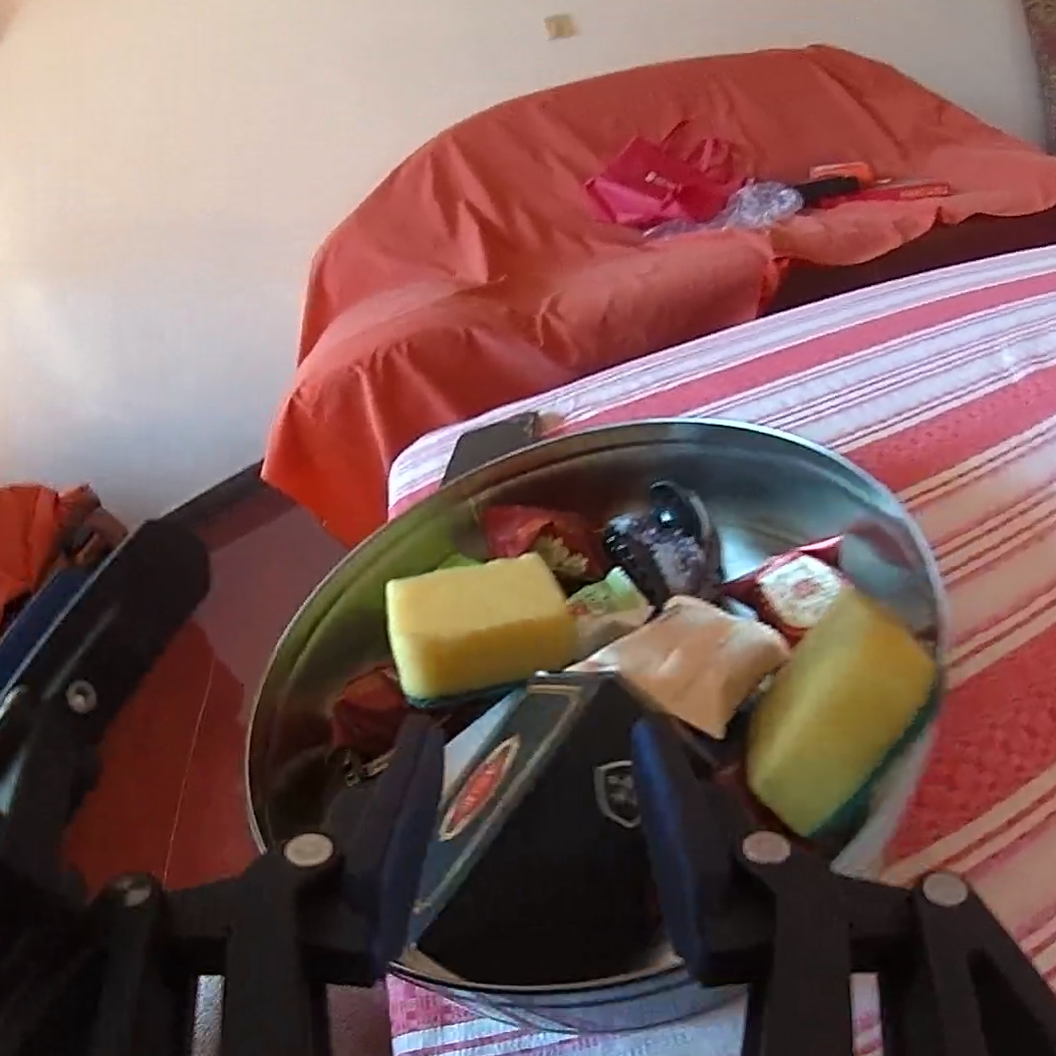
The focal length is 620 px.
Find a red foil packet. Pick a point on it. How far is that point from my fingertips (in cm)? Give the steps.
Where the fingertips would meet: pixel (537, 749), depth ~ 12.9 cm
Red foil packet: pixel (513, 532), depth ~ 30.7 cm
Ahead = object depth - fingertip depth = 30.7 - 12.9 = 17.8 cm
Right of the fingertips ~ -1.1 cm
Down from the fingertips ~ -6.0 cm
Total distance = sqrt(ahead**2 + right**2 + down**2) = sqrt(17.8**2 + (-1.1)**2 + (-6.0)**2) = 18.8 cm
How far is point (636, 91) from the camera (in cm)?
125.9
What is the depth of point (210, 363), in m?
1.75
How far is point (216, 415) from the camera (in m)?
1.85
